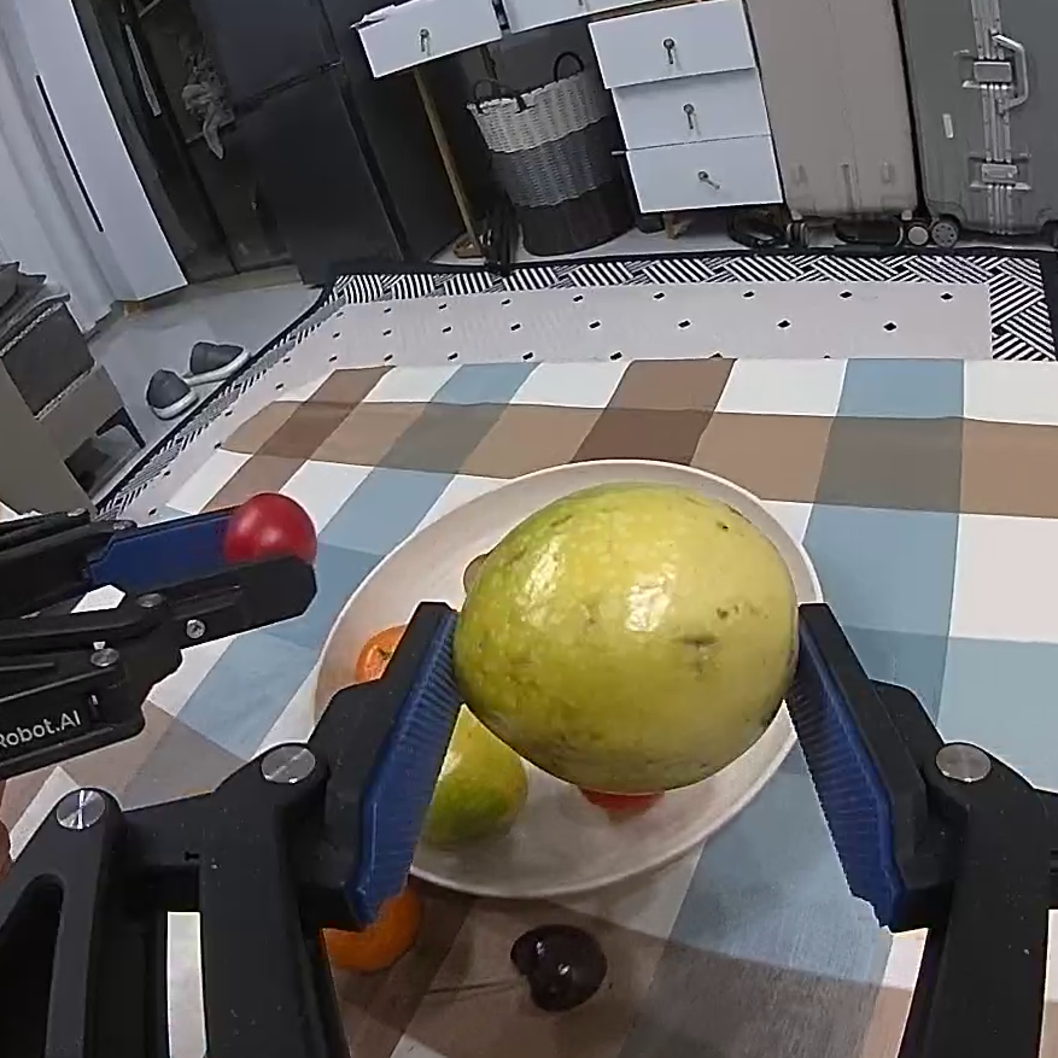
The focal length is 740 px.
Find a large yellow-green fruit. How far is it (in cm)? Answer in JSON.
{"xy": [624, 639], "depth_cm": 10.0}
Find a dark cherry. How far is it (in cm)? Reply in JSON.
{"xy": [563, 966], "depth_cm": 18.6}
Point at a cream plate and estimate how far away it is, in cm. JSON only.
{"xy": [563, 846], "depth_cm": 23.9}
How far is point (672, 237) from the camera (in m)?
1.965
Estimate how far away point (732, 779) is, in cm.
24.2
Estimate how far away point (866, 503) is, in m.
0.342
